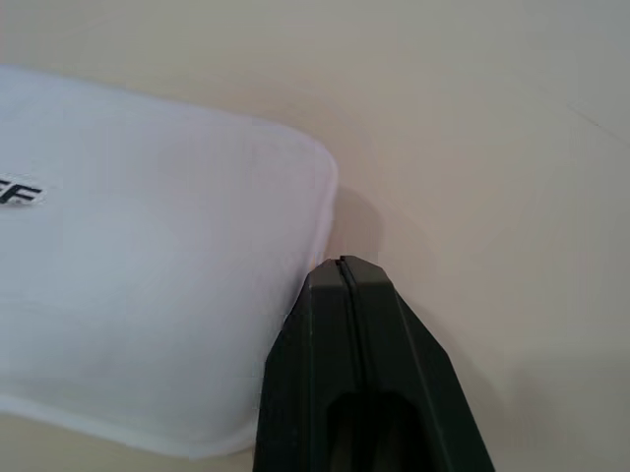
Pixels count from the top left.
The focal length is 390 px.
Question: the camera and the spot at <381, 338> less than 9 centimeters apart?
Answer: yes

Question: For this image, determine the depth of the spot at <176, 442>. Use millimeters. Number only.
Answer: 74

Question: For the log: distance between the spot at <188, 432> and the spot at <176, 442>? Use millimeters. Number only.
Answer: 3

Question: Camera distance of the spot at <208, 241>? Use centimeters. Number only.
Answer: 8.9

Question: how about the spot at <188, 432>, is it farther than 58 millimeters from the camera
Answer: yes

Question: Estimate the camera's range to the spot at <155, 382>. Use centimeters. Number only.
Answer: 7.5

